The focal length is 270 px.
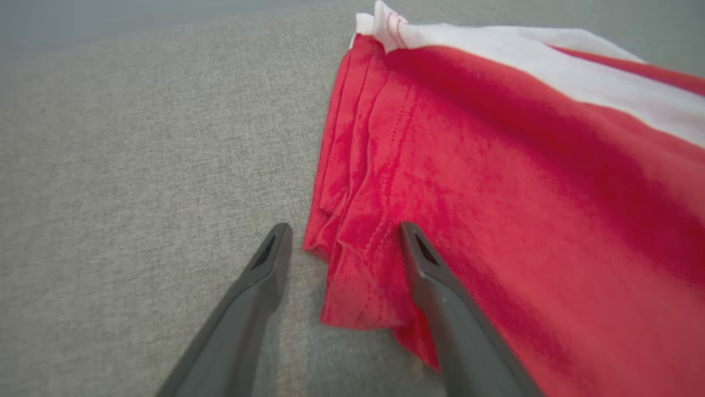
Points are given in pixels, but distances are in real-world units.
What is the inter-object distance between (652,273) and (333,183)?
0.418 feet

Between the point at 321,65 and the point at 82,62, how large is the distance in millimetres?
126

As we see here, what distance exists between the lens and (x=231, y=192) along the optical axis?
0.104 meters

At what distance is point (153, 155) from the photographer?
0.358 ft

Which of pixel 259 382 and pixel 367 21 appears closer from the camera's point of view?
pixel 259 382

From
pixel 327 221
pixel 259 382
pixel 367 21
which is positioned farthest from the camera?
pixel 367 21

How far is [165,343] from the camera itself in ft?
0.267

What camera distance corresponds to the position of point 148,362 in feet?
0.259

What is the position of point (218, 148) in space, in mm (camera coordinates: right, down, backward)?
(-57, -27, -112)

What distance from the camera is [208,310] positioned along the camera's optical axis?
8.6 cm

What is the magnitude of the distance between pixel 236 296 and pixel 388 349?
50 mm

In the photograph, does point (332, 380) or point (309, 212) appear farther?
point (309, 212)

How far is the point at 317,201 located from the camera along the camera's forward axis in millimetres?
105

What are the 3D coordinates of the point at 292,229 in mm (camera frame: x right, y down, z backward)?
(-22, 7, -99)

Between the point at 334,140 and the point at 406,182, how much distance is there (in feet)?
0.118

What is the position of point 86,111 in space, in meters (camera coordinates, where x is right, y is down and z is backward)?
(-0.123, -0.046, -0.117)

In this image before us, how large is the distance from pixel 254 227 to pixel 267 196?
0.013m

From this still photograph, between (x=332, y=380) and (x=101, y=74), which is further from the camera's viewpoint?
(x=101, y=74)

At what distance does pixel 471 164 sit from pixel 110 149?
15.4 centimetres

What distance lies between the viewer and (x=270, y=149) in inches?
4.46

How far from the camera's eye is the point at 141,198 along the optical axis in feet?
0.330

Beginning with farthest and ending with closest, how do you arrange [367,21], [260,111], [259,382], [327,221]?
1. [367,21]
2. [260,111]
3. [327,221]
4. [259,382]

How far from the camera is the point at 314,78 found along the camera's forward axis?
133mm
